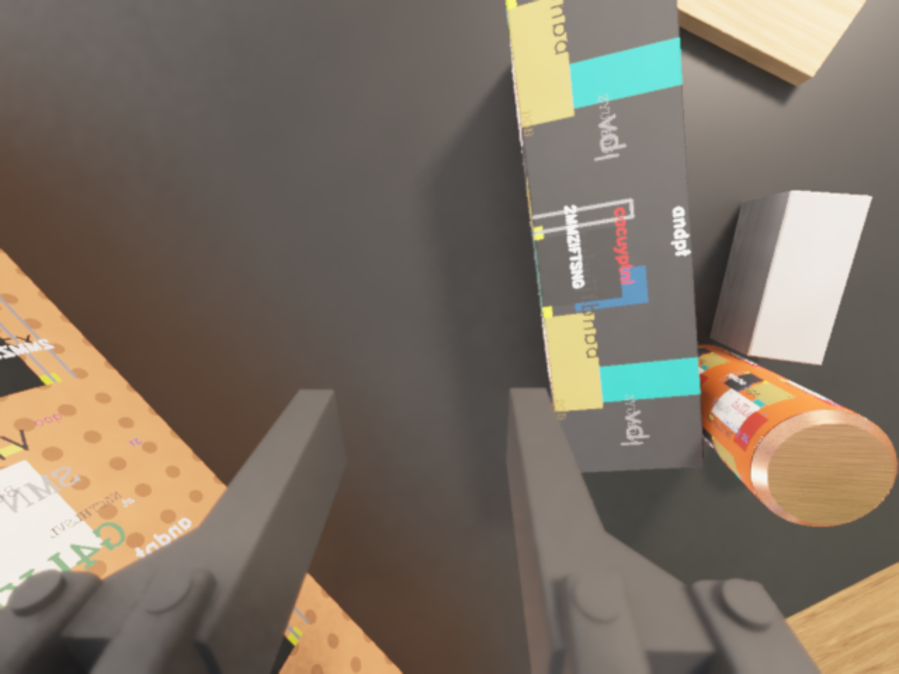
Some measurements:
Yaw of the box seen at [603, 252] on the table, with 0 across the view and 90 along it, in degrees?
81°.
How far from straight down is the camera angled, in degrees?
15°.
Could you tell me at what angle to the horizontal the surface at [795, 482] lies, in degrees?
0°.
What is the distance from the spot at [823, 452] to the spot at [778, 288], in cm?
10.1 centimetres.
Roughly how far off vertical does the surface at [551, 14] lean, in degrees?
90°.
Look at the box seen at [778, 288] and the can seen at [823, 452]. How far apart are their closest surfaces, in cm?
0.4 centimetres.
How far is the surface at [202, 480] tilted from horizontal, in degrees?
90°.
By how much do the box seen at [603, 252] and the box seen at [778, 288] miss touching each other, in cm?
4.0 centimetres.
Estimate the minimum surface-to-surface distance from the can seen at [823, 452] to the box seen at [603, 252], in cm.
0.5 centimetres.
